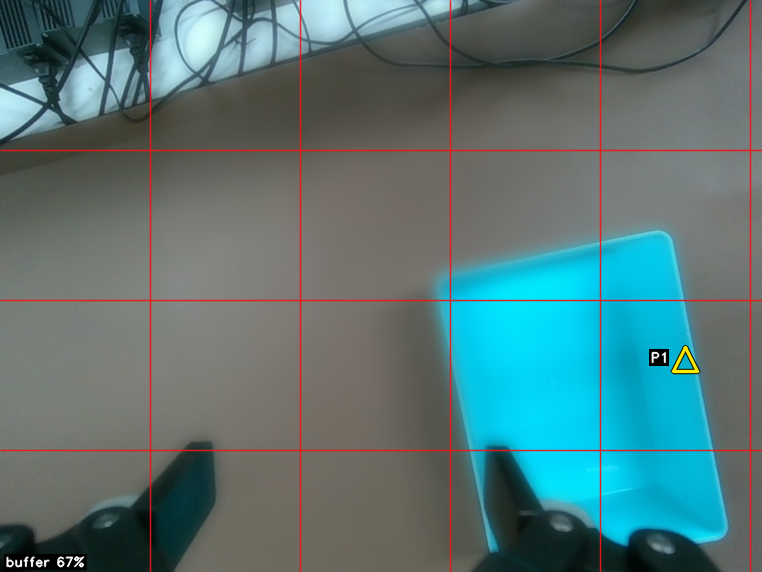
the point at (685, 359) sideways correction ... Right by 0.322 m.
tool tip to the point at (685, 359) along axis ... 0.298 m.
